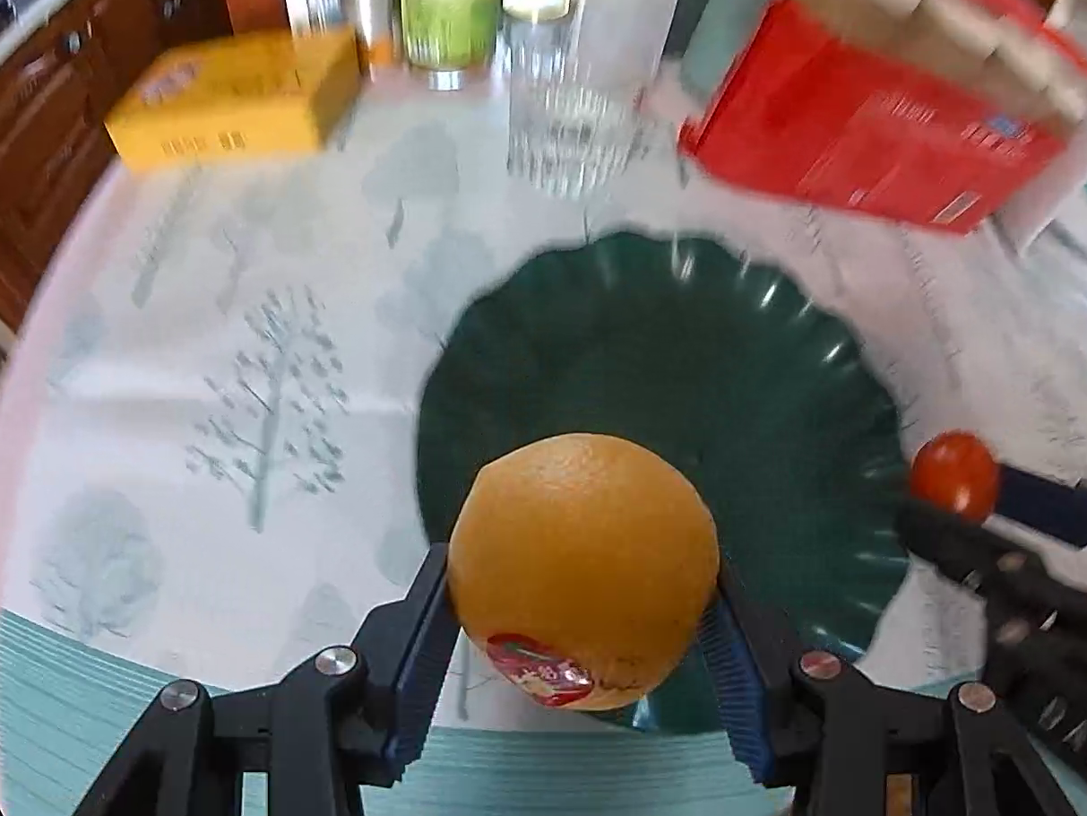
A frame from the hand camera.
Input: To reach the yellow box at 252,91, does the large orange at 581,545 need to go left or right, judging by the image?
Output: Left.
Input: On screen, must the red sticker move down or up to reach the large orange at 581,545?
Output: Up.
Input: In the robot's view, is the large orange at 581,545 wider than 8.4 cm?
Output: No.
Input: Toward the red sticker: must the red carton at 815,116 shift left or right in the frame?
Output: Left.
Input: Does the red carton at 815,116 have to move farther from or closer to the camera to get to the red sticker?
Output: Closer.
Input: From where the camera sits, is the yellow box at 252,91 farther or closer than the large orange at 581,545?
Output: Farther.
